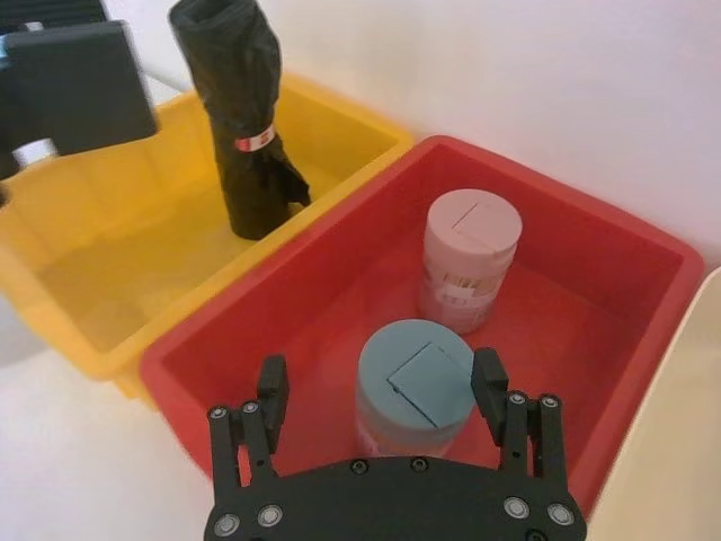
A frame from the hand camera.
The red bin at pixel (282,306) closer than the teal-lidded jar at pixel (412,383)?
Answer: no
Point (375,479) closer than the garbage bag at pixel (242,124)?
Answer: yes
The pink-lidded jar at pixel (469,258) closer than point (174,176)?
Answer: yes
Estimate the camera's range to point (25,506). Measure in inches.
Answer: 8.8in or so.
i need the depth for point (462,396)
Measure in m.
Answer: It's roughly 0.169m from the lens.
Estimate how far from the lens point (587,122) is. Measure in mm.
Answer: Close to 254mm.
